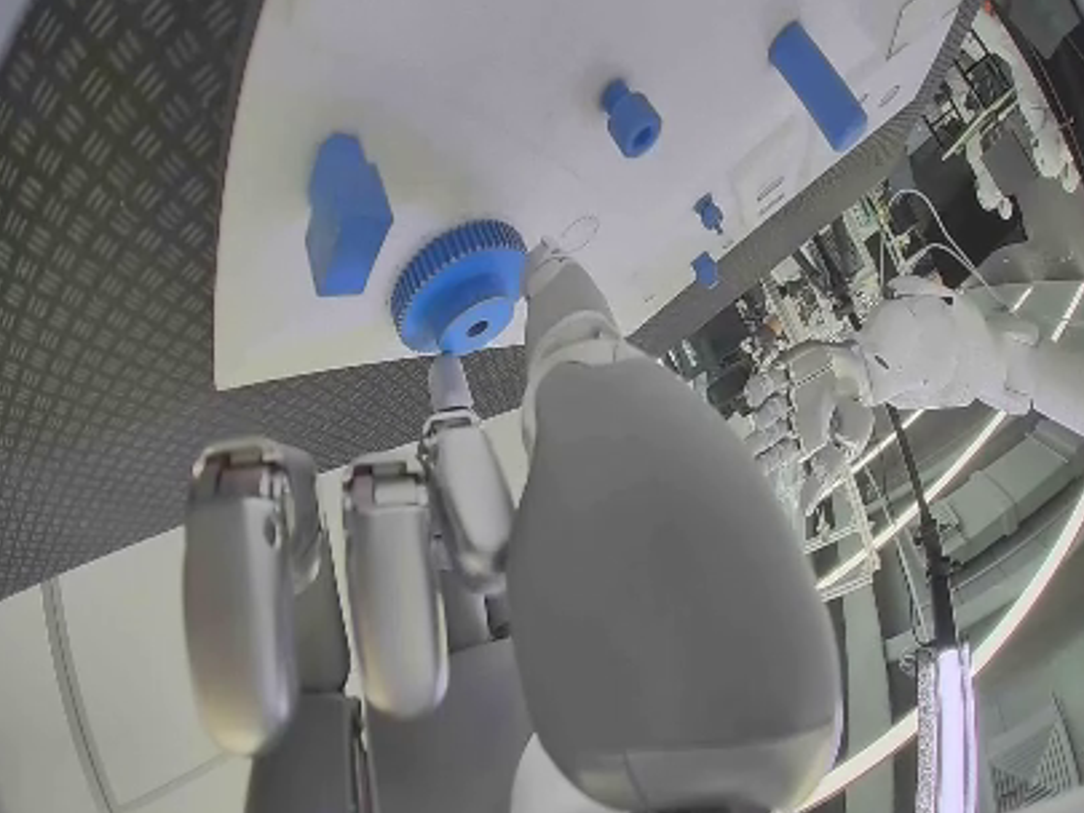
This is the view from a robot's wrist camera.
What's the real length of the blue block at <349, 212>, longest dimension? (Unit: cm) 3.1 centimeters.
The blue block at <349, 212> — depth? (Unit: cm) 5.9 centimeters.
Find the depth of the toothed gear at <467, 287>. (Unit: cm) 12.1 centimeters.
